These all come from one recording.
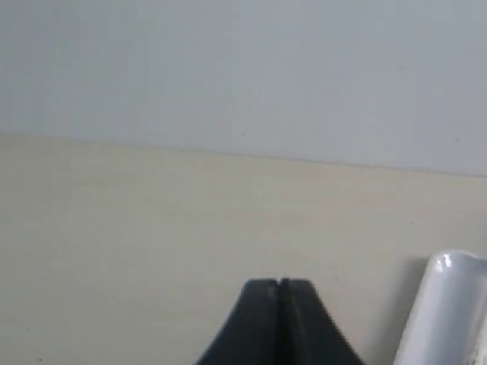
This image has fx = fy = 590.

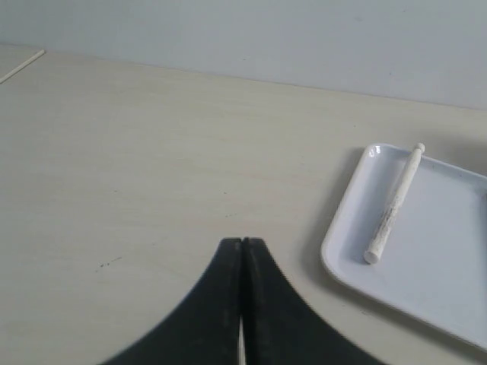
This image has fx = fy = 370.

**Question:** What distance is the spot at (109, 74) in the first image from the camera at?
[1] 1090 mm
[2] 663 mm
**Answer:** [2]

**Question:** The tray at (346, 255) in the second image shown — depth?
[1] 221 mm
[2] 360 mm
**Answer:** [2]

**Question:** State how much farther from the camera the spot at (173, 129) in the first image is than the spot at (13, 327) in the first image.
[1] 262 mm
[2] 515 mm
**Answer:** [1]

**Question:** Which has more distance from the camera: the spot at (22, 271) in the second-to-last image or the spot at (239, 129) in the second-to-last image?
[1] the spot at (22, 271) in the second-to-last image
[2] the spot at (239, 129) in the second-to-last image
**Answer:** [2]

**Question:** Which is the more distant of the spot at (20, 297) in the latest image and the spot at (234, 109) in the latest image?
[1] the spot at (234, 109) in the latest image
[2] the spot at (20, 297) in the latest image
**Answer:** [1]

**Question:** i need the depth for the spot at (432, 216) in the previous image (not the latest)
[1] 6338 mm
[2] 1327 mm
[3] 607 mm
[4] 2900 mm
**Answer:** [3]

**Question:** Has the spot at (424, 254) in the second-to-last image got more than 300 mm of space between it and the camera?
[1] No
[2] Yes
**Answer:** [2]

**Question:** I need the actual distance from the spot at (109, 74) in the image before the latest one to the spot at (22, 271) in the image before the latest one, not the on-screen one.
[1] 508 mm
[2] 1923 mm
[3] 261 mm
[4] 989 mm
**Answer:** [3]

